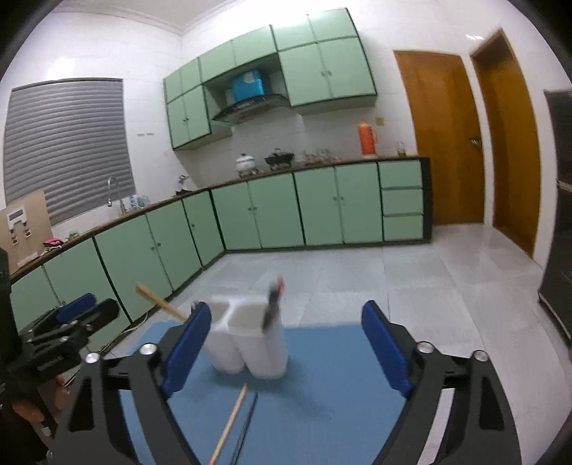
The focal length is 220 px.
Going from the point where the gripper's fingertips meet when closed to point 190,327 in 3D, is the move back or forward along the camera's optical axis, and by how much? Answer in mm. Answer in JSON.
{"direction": "back", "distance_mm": 38}

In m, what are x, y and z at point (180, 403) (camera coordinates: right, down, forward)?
(-0.181, 0.273, 0.268)

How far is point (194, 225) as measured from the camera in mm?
1984

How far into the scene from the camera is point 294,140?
2253 mm

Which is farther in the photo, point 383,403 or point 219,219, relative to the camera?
point 219,219

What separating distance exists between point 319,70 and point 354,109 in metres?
0.620

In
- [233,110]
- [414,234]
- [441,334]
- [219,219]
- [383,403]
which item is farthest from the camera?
[219,219]

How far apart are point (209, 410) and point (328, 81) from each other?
215.4 cm

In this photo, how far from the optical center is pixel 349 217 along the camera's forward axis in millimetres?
1861

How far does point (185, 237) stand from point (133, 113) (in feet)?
5.209

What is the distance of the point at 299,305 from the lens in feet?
4.353

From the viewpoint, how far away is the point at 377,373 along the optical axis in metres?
0.283

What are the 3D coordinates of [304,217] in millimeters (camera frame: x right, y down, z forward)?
(171, -237, 2003)

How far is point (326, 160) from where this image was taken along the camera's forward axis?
6.029 ft

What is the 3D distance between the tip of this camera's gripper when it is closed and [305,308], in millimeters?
1220

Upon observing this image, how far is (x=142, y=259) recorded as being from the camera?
1.402 metres

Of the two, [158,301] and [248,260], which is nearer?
[158,301]

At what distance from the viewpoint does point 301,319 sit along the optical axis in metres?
1.201

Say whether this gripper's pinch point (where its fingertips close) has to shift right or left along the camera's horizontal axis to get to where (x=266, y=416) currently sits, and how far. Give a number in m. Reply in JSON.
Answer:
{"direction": "left", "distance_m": 0.029}

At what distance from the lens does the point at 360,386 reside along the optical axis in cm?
26.9

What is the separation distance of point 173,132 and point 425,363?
2.919 metres

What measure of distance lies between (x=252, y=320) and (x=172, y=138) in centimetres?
272.2

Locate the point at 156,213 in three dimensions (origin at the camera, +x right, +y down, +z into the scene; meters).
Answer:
(-1.048, -0.244, 1.543)

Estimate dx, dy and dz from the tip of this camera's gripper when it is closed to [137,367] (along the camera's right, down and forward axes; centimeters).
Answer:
(-5.7, 1.0, -7.0)

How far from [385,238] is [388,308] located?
873 mm

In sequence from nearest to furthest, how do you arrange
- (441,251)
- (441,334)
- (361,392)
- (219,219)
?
(361,392), (441,334), (441,251), (219,219)

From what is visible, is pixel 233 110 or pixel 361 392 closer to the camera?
pixel 361 392
